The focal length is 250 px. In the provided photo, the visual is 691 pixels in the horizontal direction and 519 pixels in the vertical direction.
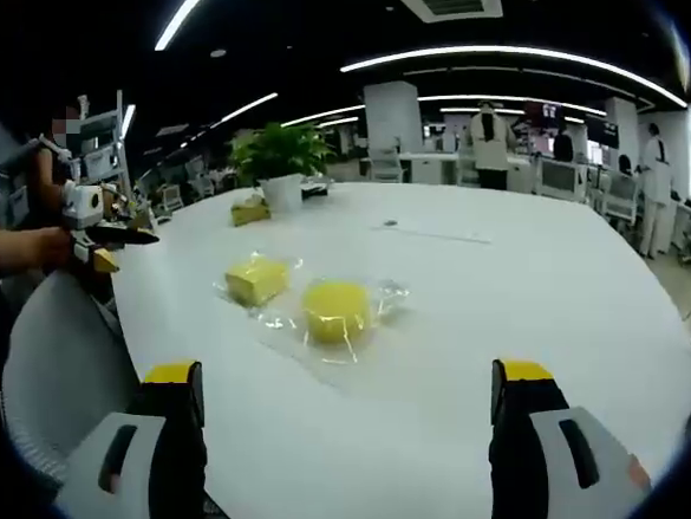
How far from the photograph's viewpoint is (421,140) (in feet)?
17.01

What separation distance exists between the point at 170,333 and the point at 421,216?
0.61 meters

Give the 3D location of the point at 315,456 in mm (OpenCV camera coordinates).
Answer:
(-22, 150, 145)

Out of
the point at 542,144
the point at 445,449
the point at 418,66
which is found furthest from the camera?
the point at 418,66

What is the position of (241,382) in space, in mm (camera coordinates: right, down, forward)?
(-106, 126, 217)

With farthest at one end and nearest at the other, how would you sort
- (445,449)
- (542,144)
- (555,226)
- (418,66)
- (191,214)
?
(418,66)
(542,144)
(191,214)
(555,226)
(445,449)

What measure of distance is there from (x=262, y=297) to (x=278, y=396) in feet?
0.57

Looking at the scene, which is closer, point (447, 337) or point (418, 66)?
point (447, 337)

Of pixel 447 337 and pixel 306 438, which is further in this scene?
pixel 447 337

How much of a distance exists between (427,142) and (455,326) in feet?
19.00

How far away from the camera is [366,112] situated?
502.4cm

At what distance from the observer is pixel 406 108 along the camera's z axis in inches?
188.89

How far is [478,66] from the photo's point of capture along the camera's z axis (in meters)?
3.27

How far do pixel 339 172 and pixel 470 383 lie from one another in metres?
5.58

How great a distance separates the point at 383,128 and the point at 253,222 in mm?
5261

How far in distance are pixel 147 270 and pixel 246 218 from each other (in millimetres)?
370

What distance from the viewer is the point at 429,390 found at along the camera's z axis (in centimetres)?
19.0

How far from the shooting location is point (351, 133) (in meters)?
5.42

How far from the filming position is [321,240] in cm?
55.6

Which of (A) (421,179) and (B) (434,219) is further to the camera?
(A) (421,179)

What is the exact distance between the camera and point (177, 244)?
70.3 centimetres

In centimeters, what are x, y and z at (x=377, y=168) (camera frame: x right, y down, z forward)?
(45.4, -129.4, 338.0)

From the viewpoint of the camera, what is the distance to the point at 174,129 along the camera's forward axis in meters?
4.34
